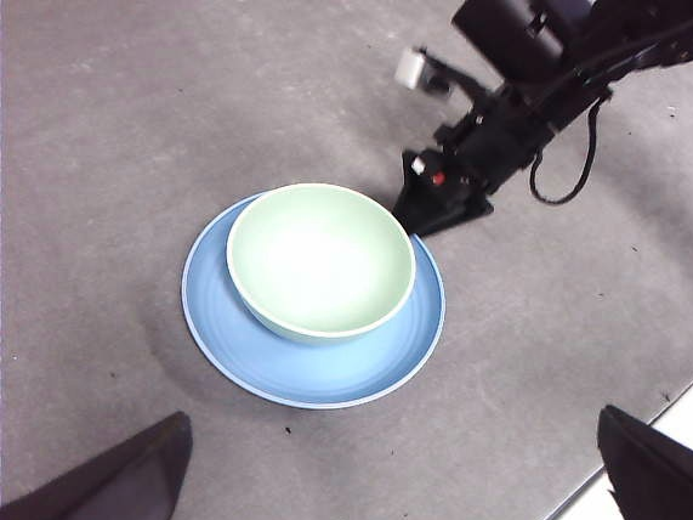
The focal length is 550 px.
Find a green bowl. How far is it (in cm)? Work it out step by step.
Location: (322, 260)
Edge pixels: (234, 283), (407, 239)
Size in pixels = sqrt((407 - 234)^2 + (283 - 239)^2) = 179 px
Physical size ≈ 13.7 cm
Depth = focal length * physical size / size in pixels = 550 * 13.7 / 179 = 42.1 cm
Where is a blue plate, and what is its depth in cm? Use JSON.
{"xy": [348, 373], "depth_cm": 41.3}
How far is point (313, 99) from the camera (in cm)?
57.4
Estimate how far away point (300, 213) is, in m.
0.444
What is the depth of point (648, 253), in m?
0.567
